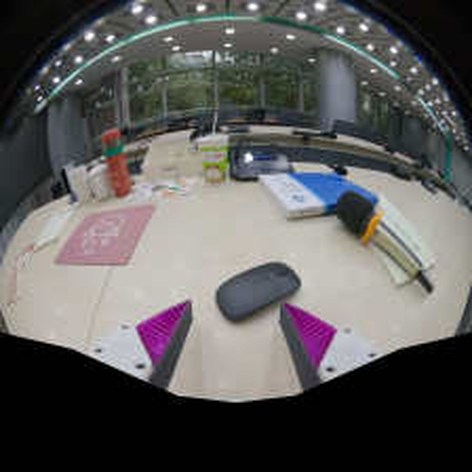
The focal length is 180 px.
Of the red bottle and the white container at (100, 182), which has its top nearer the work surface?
the white container
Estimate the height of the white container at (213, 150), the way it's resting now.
around 5.2 in
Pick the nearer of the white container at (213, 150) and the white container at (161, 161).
the white container at (213, 150)
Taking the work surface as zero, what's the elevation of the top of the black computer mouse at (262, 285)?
around 0.9 in
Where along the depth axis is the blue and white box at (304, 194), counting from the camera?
around 15.5 in
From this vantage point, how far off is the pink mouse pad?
around 13.1 in
